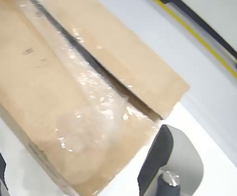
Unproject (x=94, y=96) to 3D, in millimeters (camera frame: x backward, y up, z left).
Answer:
(-207, -1, 31)

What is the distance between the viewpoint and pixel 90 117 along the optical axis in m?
0.19

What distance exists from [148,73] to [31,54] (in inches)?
6.56

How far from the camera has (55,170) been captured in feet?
0.52

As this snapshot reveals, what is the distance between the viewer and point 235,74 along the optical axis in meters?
2.16

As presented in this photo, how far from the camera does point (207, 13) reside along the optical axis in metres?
2.14

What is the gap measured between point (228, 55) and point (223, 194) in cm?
218.8

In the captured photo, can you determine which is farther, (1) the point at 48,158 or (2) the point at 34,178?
(2) the point at 34,178

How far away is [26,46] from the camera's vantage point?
201 millimetres

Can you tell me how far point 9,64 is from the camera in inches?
7.15

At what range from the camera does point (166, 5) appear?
2266 mm

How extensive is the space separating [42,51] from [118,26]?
14.2cm

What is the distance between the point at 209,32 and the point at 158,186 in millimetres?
2506

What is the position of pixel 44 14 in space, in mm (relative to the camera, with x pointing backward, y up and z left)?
(-233, 121, 106)

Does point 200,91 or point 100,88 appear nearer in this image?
point 100,88

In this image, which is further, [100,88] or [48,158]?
[100,88]

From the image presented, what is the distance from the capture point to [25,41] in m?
0.20
